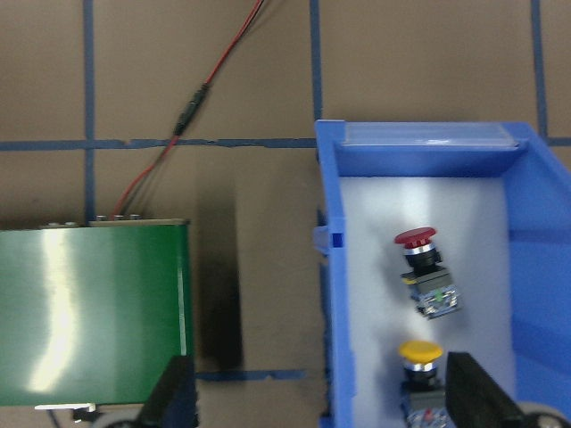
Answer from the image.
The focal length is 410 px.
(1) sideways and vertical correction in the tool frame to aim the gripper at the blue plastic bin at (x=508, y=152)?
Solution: In the tool frame, pointing the fingers straight at the blue plastic bin at (x=508, y=152) calls for a shift of 0.188 m right and 0.089 m up.
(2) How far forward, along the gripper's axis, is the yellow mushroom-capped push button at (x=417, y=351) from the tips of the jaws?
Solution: Close to 0.207 m.
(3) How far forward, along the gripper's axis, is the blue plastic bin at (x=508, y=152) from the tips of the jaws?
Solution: The blue plastic bin at (x=508, y=152) is 0.226 m ahead.
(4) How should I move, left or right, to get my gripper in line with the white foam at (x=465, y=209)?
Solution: The white foam at (x=465, y=209)? right.
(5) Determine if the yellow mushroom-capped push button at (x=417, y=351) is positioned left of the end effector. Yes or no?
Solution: no
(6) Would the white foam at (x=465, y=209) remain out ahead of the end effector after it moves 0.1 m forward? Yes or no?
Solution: yes
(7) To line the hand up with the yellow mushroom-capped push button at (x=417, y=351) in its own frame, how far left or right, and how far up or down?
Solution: To center the yellow mushroom-capped push button at (x=417, y=351) on the tool axis, the gripper moves 0.105 m right and 0.091 m down.
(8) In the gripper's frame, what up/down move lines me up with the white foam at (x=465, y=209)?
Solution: The TCP, moving up or down in the tool frame to center on the white foam at (x=465, y=209), needs to go 0.035 m up.
